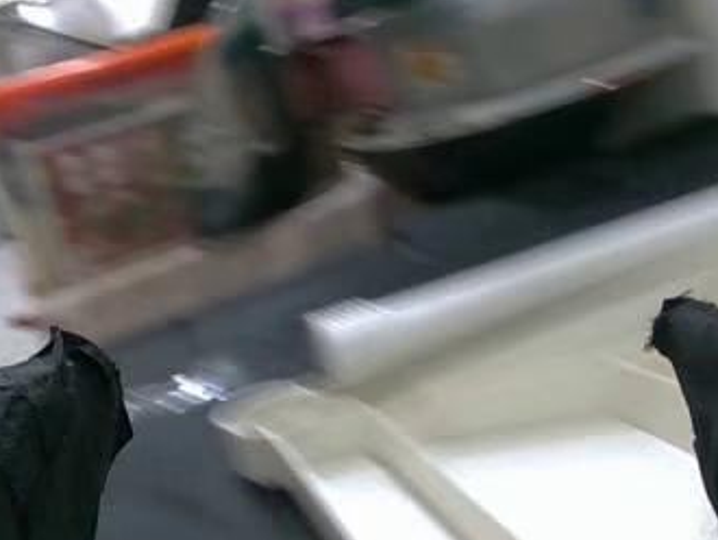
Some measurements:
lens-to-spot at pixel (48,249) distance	114.6 cm.
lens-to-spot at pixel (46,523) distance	8.4 cm.
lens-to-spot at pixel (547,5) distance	91.2 cm.
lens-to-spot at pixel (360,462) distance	45.3 cm.
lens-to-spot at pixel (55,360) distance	9.4 cm.
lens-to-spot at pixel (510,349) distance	50.8 cm.
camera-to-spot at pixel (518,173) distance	96.5 cm.
